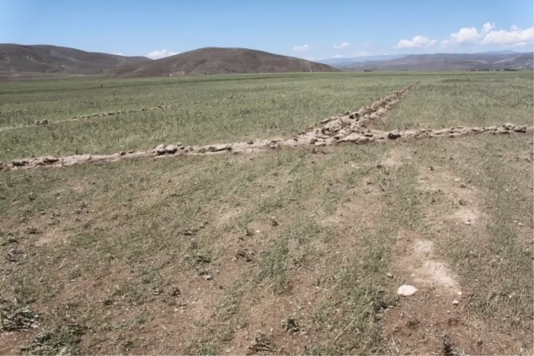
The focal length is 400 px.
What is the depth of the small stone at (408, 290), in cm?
631.6
